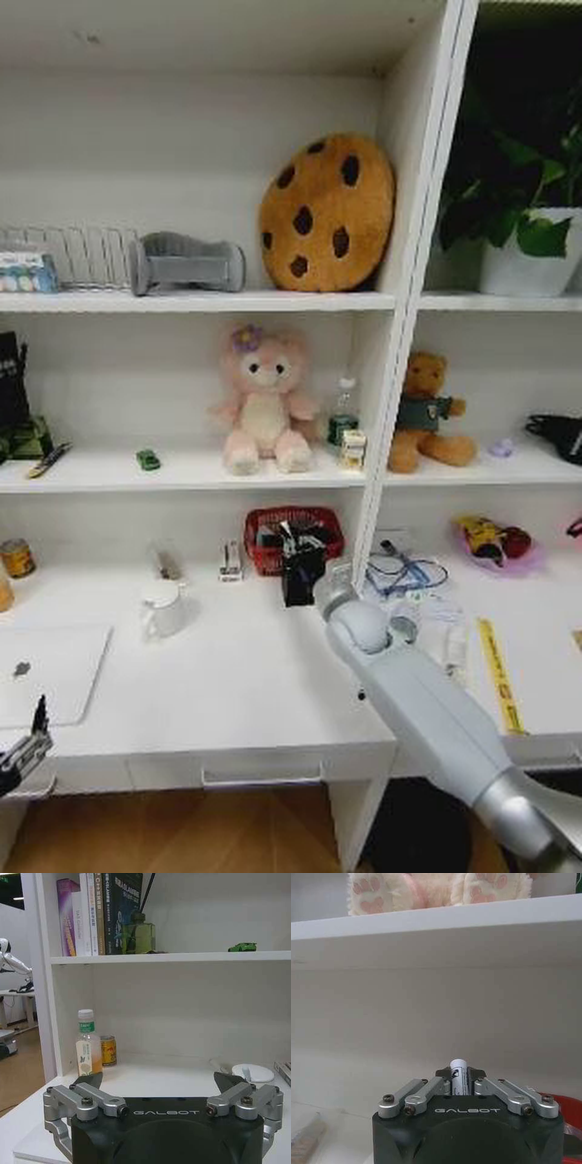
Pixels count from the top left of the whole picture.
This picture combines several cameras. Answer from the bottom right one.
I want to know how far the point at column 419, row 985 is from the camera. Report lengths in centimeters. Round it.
The distance between the lens and the point at column 419, row 985 is 46 centimeters.
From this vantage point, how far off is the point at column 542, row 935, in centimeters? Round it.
In camera coordinates, the point at column 542, row 935 has a depth of 19 centimeters.
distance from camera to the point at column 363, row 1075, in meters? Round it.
The camera sees the point at column 363, row 1075 at a depth of 0.52 meters.
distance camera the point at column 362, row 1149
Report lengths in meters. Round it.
In camera coordinates, the point at column 362, row 1149 has a depth of 0.42 meters.
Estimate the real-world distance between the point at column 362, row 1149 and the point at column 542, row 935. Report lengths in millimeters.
The straight-line distance between the point at column 362, row 1149 and the point at column 542, row 935 is 438 millimeters.
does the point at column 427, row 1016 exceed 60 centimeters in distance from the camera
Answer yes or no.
No.
